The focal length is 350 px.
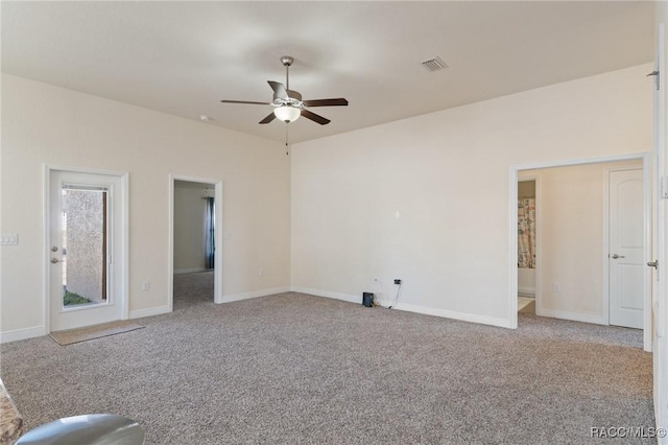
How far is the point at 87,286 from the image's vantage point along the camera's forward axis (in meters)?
4.55

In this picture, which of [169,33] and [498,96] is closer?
[169,33]

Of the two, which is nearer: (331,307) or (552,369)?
(552,369)

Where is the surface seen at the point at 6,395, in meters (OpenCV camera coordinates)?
(-0.79, 0.42, 0.84)

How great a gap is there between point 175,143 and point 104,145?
97cm

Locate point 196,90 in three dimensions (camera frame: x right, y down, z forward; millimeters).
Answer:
(-1702, -1637, 4297)

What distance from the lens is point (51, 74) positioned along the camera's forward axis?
153 inches

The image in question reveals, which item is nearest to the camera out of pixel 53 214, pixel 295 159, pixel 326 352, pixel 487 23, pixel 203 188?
pixel 487 23

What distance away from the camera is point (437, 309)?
5.11 m

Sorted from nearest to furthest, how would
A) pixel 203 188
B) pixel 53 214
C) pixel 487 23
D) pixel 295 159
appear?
1. pixel 487 23
2. pixel 53 214
3. pixel 295 159
4. pixel 203 188

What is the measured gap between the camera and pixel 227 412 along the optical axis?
2.42 meters

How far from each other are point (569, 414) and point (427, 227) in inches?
122

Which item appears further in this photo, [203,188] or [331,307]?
[203,188]

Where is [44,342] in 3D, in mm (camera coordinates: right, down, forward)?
(-3222, 1329, 3855)

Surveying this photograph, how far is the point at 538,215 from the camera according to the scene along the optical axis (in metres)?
5.39

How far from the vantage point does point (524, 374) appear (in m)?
3.04

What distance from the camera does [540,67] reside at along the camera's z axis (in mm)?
3689

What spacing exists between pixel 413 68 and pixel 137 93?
11.3 ft

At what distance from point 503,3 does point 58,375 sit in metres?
4.73

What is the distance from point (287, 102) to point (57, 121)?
3.10m

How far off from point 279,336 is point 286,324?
0.54m

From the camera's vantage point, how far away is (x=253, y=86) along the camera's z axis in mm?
4184

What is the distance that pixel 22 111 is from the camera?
397 centimetres
